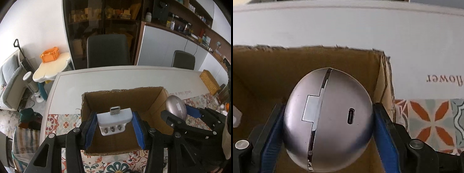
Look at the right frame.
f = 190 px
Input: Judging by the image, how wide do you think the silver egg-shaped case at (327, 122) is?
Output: 2.0 in.
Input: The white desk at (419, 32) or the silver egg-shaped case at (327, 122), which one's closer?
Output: The silver egg-shaped case.
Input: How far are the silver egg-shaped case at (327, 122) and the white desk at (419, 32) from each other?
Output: 16.1 in.
